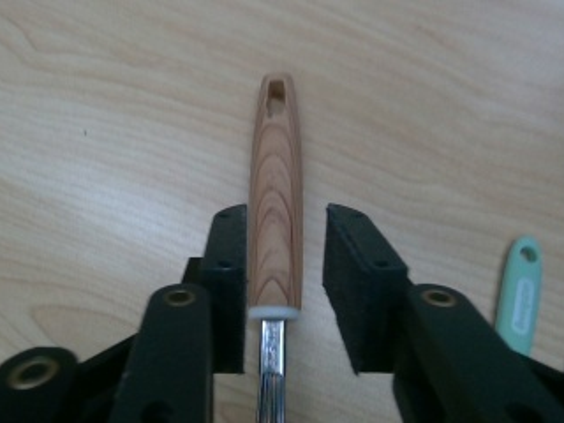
- the spot at (x=392, y=309) or the spot at (x=474, y=281) in front: the spot at (x=392, y=309)
- the spot at (x=483, y=113) distance to camera: 8 inches
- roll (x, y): no roll in view
